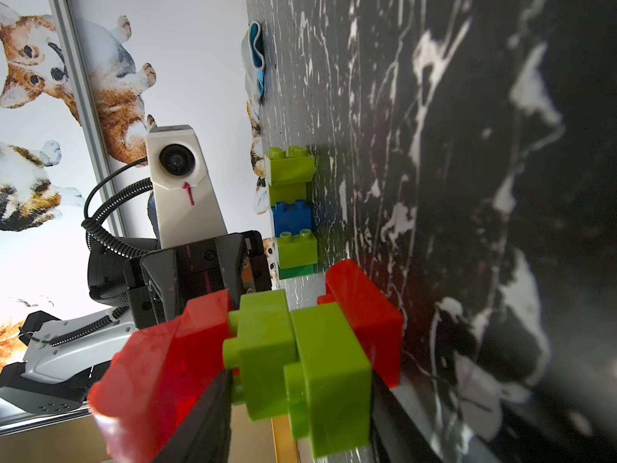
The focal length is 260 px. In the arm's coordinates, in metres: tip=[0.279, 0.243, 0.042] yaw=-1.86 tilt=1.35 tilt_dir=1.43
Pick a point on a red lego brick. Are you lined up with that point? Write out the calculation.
Red lego brick: at (373, 317)
Where the gripper would land if lowered vertically: (301, 383)
Offset right in the picture ≈ -0.002 m
Offset up in the picture ≈ 0.025 m
Picture right, in the arm's axes = (cos(yaw), sin(yaw)) = (cos(-1.86), sin(-1.86)) = (-0.285, -0.958)
Picture up, in the arm's axes = (-sin(yaw), cos(yaw)) = (0.958, -0.285)
Move = offset right * picture right + offset up * picture up = -0.002 * (-0.285, -0.958) + 0.025 * (0.958, -0.285) = (0.025, -0.005) m
Target = tip + move = (0.279, 0.243) + (0.025, -0.005) = (0.304, 0.238) m
Length of the move = sqrt(0.025^2 + (-0.005)^2) = 0.025 m
Lined up (within 0.02 m)? 0.025 >= 0.02, so no
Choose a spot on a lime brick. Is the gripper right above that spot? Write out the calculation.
Lime brick: at (329, 380)
Where the gripper would land if lowered vertically: (301, 383)
Offset right in the picture ≈ 0.015 m
Offset up in the picture ≈ 0.027 m
Picture right, in the arm's axes = (cos(yaw), sin(yaw)) = (cos(-1.86), sin(-1.86)) = (-0.285, -0.958)
Picture up, in the arm's axes = (-sin(yaw), cos(yaw)) = (0.958, -0.285)
Move = offset right * picture right + offset up * picture up = 0.015 * (-0.285, -0.958) + 0.027 * (0.958, -0.285) = (0.022, -0.022) m
Target = tip + move = (0.279, 0.243) + (0.022, -0.022) = (0.301, 0.221) m
Length of the move = sqrt(0.022^2 + (-0.022)^2) = 0.031 m
Lined up (within 0.02 m)? 0.031 >= 0.02, so no
